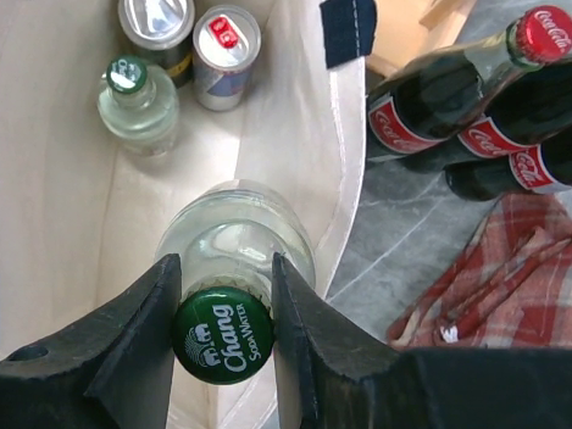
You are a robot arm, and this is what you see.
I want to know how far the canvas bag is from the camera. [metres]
About 0.362 m.
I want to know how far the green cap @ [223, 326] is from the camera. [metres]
About 0.125 m.
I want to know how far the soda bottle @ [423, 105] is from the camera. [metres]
About 0.313 m.
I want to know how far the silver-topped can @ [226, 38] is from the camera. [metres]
About 0.363 m.
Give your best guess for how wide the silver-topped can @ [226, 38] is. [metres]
Approximately 0.046 m.
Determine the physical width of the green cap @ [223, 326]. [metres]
Maybe 0.027 m.
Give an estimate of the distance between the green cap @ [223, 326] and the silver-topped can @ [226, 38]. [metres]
It's about 0.287 m.
